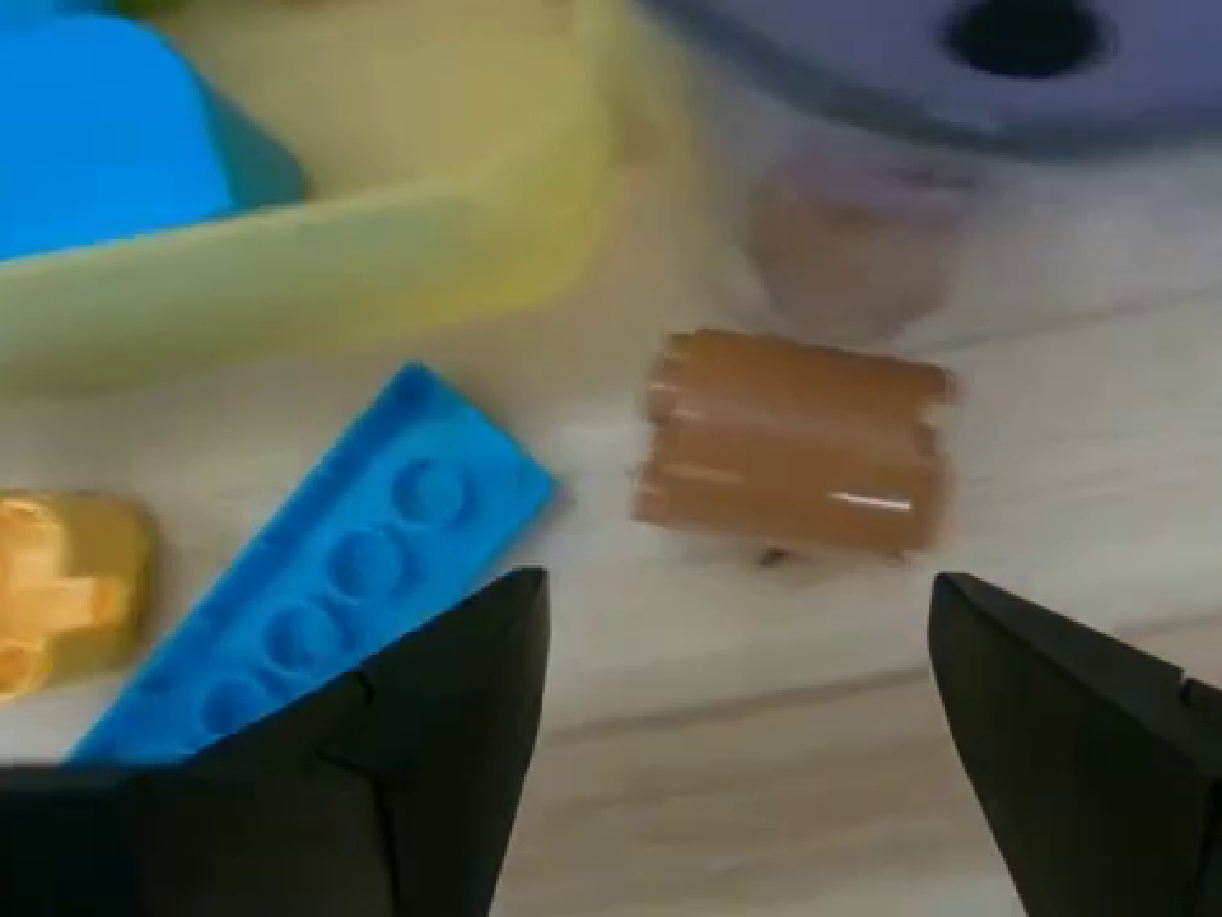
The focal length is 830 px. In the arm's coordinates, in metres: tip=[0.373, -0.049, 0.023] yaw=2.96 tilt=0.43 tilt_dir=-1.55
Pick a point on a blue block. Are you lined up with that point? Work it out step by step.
Blue block: at (395, 526)
Going straight down, the gripper lands at: (744, 582)
Error right in the picture ≈ -0.057 m
Error up in the picture ≈ 0.010 m
Picture right, in the arm's axes = (cos(yaw), sin(yaw)) = (cos(2.96), sin(2.96)) = (-0.984, 0.181)
Picture up, in the arm's axes = (-sin(yaw), cos(yaw)) = (-0.181, -0.984)
Move = error right × picture right + error up × picture up = -0.057 × (-0.984, 0.181) + 0.010 × (-0.181, -0.984) = (0.054, -0.020) m
Goal = tip + move = (0.373, -0.049) + (0.054, -0.020) = (0.427, -0.069) m
Distance to move = √(0.054² + (-0.020)²) = 0.058 m
Lined up (within 0.02 m)? 0.058 ≥ 0.02, so no
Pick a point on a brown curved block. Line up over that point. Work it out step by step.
Brown curved block: at (798, 459)
Going straight down, the gripper lands at: (744, 582)
Error right in the picture ≈ 0.007 m
Error up in the picture ≈ 0.019 m
Picture right, in the arm's axes = (cos(yaw), sin(yaw)) = (cos(2.96), sin(2.96)) = (-0.984, 0.181)
Picture up, in the arm's axes = (-sin(yaw), cos(yaw)) = (-0.181, -0.984)
Move = error right × picture right + error up × picture up = 0.007 × (-0.984, 0.181) + 0.019 × (-0.181, -0.984) = (-0.010, -0.017) m
Goal = tip + move = (0.373, -0.049) + (-0.010, -0.017) = (0.363, -0.066) m
Distance to move = √((-0.010)² + (-0.017)²) = 0.01972 m
Already lined up (within 0.02 m)? 0.01972 < 0.02, so yes
